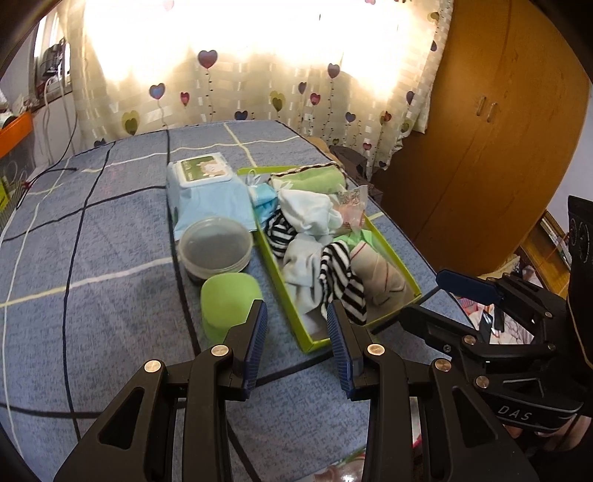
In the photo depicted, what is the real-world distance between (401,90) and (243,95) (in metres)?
0.633

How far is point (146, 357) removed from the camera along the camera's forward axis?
16.3 cm

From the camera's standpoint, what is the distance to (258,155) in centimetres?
44.8

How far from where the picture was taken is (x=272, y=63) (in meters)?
0.543

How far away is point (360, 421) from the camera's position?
6.20 inches

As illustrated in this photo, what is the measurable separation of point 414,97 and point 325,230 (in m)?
0.888

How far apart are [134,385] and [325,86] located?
944mm

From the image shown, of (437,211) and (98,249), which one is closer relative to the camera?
(98,249)

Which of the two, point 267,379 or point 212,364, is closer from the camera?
point 212,364

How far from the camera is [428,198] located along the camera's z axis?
908mm

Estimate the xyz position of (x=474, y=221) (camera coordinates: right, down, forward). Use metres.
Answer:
(0.749, -0.116, 0.727)

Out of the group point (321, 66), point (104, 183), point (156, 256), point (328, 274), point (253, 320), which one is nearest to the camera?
point (253, 320)

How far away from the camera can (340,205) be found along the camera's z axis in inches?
11.42

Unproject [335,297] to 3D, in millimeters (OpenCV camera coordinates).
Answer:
(36, 43, 196)

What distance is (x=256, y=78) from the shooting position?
55.7 centimetres

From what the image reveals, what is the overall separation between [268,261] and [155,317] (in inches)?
5.39

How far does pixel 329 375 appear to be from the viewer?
190mm

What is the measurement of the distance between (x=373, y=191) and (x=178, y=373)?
0.946 m

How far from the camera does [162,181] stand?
33.2cm

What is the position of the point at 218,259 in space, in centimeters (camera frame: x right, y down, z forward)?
(-6.6, 0.9, 18.9)

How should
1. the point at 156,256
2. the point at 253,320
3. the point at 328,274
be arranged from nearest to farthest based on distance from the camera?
the point at 253,320, the point at 328,274, the point at 156,256

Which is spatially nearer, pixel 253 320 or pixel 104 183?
pixel 253 320

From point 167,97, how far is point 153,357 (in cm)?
62.6
